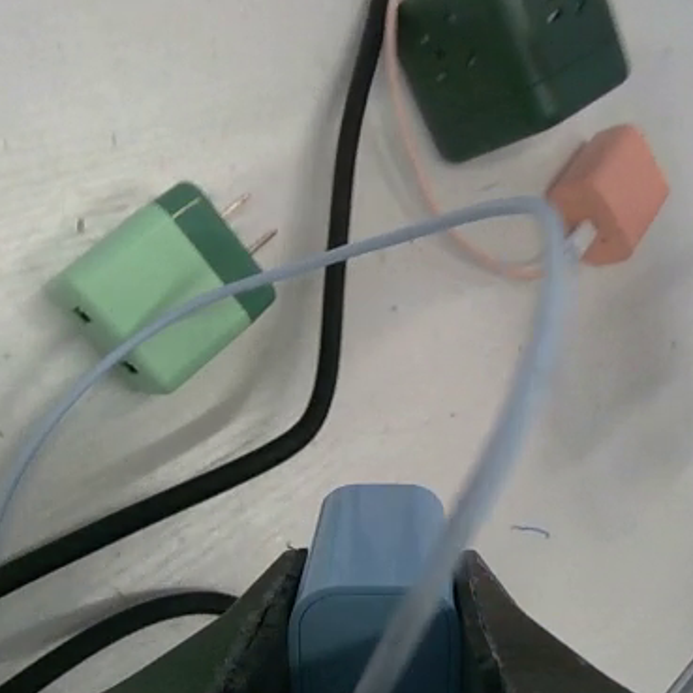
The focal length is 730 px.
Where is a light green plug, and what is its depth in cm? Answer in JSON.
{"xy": [173, 252], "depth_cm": 19.0}
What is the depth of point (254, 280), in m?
0.195
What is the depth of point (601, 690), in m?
0.080
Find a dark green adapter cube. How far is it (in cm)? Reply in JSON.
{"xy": [502, 57], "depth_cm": 23.4}
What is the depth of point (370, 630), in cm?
11.0
